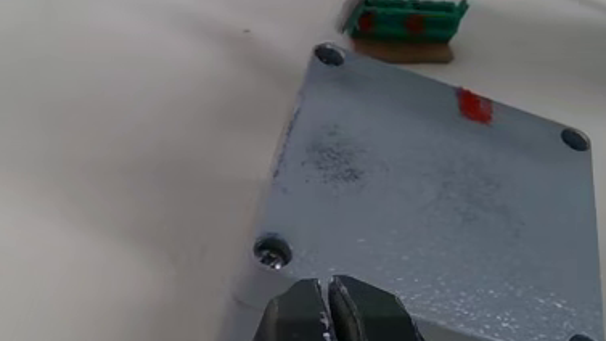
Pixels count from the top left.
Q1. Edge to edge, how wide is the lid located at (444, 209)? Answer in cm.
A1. 7.5 centimeters

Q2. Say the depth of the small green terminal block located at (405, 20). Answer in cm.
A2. 23.9 centimeters

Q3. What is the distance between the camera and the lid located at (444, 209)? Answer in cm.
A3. 14.1 centimeters

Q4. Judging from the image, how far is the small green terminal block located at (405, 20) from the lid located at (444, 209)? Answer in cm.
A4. 12.6 centimeters

